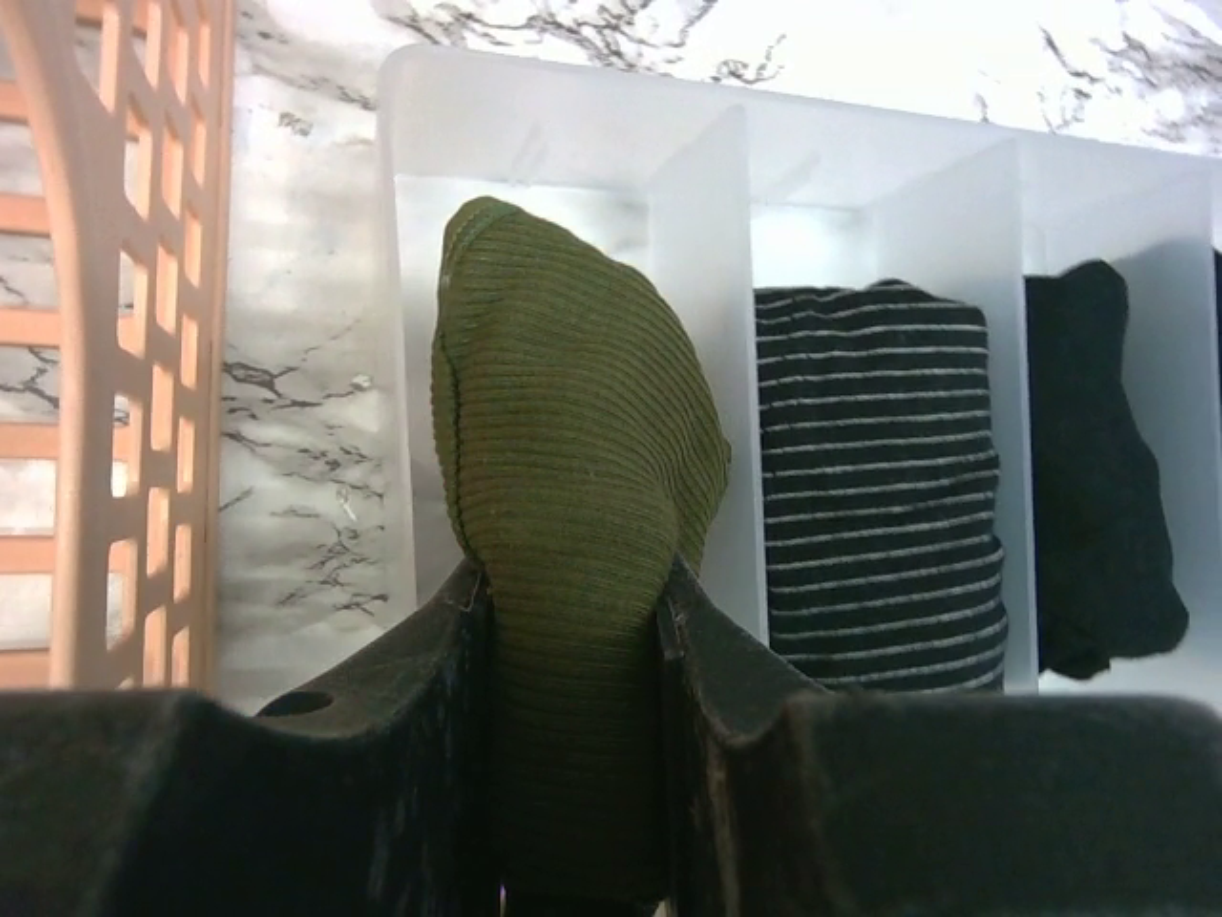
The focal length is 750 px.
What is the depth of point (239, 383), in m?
0.170
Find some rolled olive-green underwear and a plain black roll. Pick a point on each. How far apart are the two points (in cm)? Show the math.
Rolled olive-green underwear: at (575, 440), depth ≈ 11.7 cm
Plain black roll: at (1098, 497), depth ≈ 18.6 cm
Difference across the image ≈ 12.8 cm
Depth difference = 18.6 − 11.7 = 6.9 cm
Straight-line distance = √(difference across the image² + depth difference²) = √(12.8² + 6.9²) = 14.5 cm
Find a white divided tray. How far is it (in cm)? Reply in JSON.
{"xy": [547, 117], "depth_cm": 16.0}
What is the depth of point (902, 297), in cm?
16.8
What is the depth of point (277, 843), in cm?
4.7
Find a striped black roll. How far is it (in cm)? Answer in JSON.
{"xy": [881, 497], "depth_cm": 16.1}
